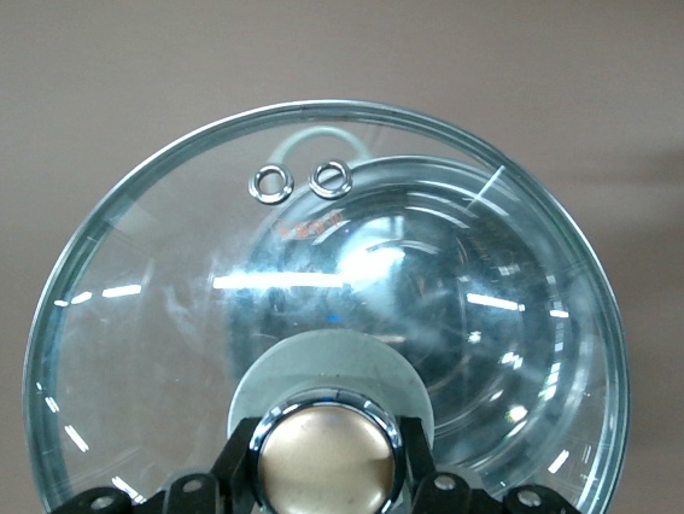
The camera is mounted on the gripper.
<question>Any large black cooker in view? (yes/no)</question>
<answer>No</answer>
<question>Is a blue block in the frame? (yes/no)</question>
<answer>No</answer>
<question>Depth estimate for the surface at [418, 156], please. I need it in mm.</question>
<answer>178</answer>
